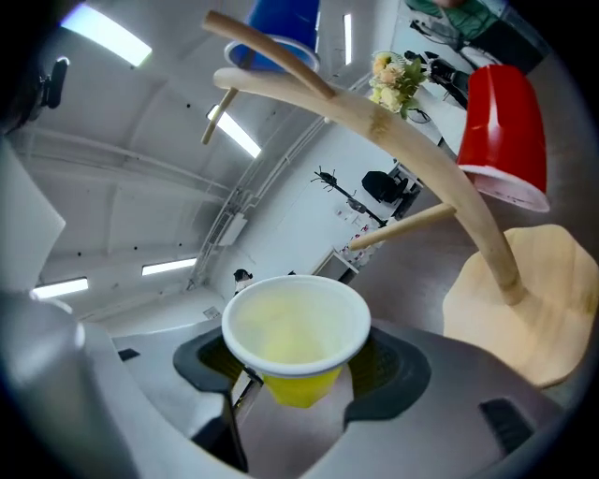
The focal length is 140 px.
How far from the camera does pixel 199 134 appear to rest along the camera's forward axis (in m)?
1.701

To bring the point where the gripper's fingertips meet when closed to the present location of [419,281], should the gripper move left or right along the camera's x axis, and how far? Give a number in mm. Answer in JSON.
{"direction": "right", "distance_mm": 210}

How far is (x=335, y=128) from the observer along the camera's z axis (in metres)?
2.878

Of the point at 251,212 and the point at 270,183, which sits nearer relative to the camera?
the point at 270,183

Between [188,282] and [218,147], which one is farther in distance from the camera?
[188,282]

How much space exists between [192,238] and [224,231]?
2.720 feet

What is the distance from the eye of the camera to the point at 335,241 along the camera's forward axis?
310.5 centimetres

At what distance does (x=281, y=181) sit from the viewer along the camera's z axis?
3315 mm

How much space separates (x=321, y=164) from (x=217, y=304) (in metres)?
4.691

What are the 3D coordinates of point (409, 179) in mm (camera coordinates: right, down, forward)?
(2412, -1443, 2456)

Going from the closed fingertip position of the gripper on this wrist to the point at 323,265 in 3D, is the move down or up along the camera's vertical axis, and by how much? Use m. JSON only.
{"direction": "down", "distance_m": 0.283}

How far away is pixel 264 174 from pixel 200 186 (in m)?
1.510

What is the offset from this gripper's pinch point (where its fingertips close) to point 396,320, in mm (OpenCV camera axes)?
(161, 66, 76)

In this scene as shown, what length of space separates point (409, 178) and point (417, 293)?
3246mm

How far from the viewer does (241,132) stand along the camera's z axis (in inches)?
63.04

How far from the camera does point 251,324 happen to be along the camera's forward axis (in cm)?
6.1

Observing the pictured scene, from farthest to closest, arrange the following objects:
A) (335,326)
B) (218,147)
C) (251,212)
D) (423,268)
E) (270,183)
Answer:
(251,212)
(270,183)
(218,147)
(423,268)
(335,326)

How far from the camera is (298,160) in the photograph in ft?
10.404

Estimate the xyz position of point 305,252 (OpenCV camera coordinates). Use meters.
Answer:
(0.158, 0.165, 3.299)

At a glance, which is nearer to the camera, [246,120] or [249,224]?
[246,120]

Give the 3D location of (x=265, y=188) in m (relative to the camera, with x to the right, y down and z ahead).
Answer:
(-0.758, -1.283, 3.023)

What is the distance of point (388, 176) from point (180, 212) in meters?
4.288

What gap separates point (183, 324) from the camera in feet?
8.128

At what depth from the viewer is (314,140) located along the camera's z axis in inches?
119.34

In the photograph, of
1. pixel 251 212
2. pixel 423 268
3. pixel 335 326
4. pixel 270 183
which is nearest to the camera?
pixel 335 326

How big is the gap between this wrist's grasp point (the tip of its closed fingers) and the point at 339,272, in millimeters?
3280

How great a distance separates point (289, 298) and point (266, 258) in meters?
3.598
